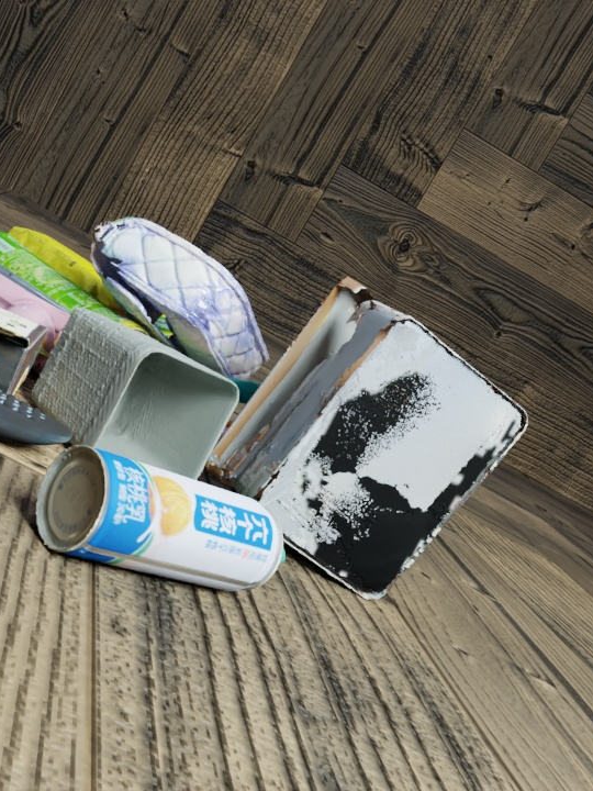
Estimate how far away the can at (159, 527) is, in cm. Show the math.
Edges: (37, 489), (283, 552)
True size ≈ 13.2 cm
Apparent size = √((283 - 37)² + (552 - 489)²) = 254 px
Focal length ≈ 1010 px
Depth = focal length × true size / apparent size = 1010 × 13.2 / 254 = 52.5 cm
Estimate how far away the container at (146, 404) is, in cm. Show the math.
Edges: (48, 357), (217, 442)
True size ≈ 13.1 cm
Apparent size = √((217 - 48)² + (442 - 357)²) = 189 px
Depth = focal length × true size / apparent size = 1010 × 13.1 / 189 = 70.0 cm
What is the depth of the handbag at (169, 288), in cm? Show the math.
Edges: (93, 233), (268, 356)
True size ≈ 19.3 cm
Apparent size = √((268 - 93)² + (356 - 233)²) = 214 px
Depth = focal length × true size / apparent size = 1010 × 19.3 / 214 = 91.1 cm
